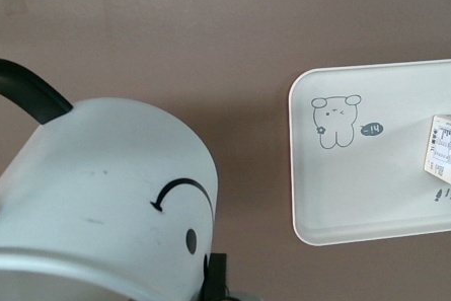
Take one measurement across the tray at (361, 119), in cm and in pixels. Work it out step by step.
Real size ≈ 21.8 cm
Opposite edges: (409, 63), (422, 233)
Apparent size = √((422 - 409)² + (233 - 63)²) = 170 px
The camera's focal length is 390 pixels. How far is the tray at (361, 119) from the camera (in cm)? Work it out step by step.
Distance from the camera = focal length × real size / apparent size = 390 × 21.8 / 170 = 50.0 cm
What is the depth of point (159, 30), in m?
0.42
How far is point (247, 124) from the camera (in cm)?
45.5
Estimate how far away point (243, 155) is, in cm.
46.3
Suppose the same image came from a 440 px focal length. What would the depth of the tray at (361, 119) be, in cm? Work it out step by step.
Distance from the camera = focal length × real size / apparent size = 440 × 21.8 / 170 = 56.4 cm
